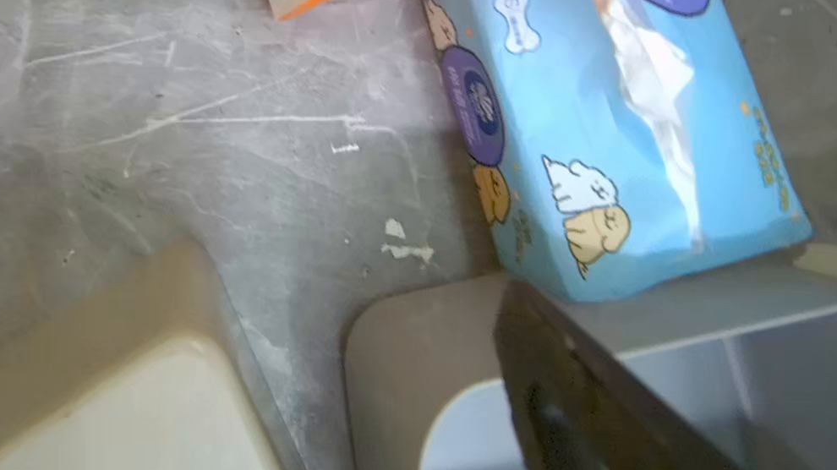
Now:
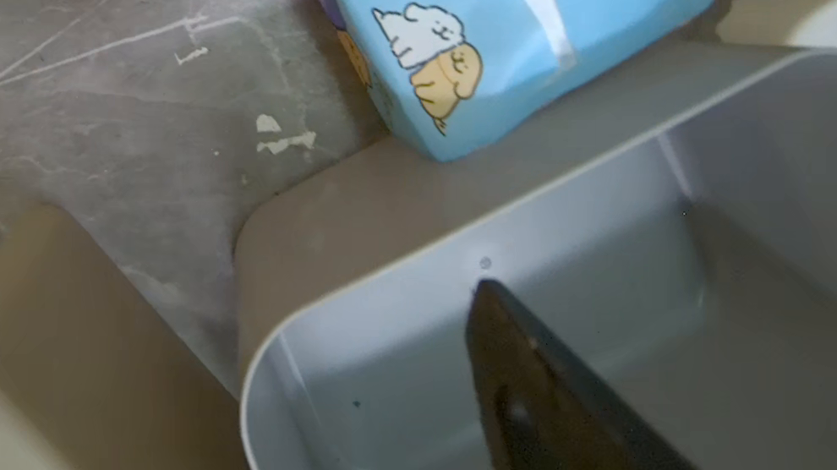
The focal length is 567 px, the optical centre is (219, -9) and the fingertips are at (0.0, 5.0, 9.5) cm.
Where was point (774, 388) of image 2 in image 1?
out of view
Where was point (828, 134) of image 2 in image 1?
out of view
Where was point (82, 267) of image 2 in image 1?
[209, 308]
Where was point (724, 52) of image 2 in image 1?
[821, 280]
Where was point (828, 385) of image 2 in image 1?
out of view
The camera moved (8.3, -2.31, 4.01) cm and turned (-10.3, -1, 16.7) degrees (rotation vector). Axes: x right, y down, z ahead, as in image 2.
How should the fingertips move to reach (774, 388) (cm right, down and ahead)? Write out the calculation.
Match in image 1: out of view, so can't triangulate
Depth by eye ≈ 18.8 cm
Right of the camera ≈ 18.5 cm
Down from the camera ≈ 12.4 cm
From the fingertips = (right, down, depth) − fingertips = (18.5, 12.4, 18.8) − (0.0, 5.0, 9.5) = (18.5, 7.4, 9.3) cm
Between the fingers? no
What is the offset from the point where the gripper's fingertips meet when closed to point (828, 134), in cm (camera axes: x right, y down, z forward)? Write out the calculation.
Match in image 1: out of view, so can't triangulate
Depth by eye ≈ 16.5 cm
Right of the camera ≈ 17.8 cm
Down from the camera ≈ 3.9 cm
From the fingertips = (right, down, depth) − fingertips = (17.8, 3.9, 16.5) − (0.0, 5.0, 9.5) = (17.8, -1.1, 7.0) cm
Between the fingers? no
